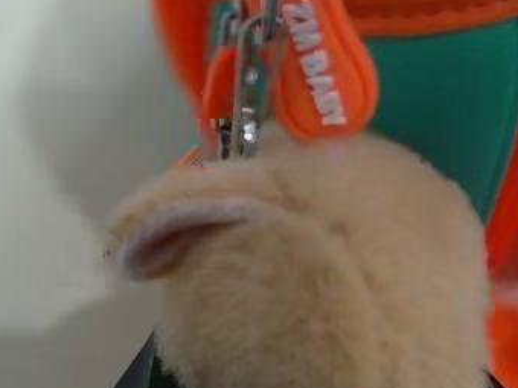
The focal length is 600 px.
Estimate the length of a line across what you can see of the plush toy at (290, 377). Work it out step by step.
Actual size: about 3.3 cm
Endpoints: (177, 380), (486, 373)
Apparent size = sqrt((486 - 177)^2 + (380 - 373)^2) = 309 px
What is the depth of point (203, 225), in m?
0.066
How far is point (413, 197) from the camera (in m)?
0.069
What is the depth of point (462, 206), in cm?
7.4
